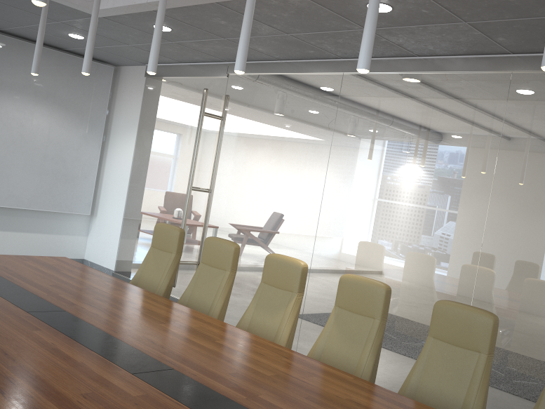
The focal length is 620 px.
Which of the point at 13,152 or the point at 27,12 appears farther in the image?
the point at 13,152

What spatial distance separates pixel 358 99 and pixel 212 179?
8.34 feet

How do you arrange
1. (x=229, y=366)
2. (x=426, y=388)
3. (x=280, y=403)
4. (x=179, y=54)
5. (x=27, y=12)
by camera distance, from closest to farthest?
(x=280, y=403)
(x=229, y=366)
(x=426, y=388)
(x=27, y=12)
(x=179, y=54)

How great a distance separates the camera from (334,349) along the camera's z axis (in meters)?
4.45

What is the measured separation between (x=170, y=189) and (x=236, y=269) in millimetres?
3921

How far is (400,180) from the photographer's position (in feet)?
20.9

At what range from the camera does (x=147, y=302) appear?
191 inches

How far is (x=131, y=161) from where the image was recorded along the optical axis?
996cm

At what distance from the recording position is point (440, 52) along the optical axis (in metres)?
6.00

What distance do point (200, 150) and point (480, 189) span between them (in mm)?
4209

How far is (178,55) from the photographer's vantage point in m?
8.61

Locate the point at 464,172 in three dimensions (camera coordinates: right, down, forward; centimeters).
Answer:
(184, -31, 588)

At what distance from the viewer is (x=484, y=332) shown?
377cm

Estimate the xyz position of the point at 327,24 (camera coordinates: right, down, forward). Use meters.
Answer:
(0.51, -1.66, 5.74)

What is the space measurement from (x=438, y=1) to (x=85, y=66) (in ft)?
9.72

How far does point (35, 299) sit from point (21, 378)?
1.61 metres

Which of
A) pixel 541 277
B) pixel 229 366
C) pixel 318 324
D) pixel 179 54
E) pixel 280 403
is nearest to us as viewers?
pixel 280 403

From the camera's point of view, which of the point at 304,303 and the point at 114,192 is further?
the point at 114,192

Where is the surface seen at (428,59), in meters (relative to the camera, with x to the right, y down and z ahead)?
(1.58, -1.47, 6.25)

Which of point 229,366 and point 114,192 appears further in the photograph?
point 114,192

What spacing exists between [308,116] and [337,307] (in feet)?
10.9

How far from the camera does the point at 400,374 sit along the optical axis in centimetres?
616

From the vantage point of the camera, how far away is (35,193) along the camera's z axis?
9.70 m
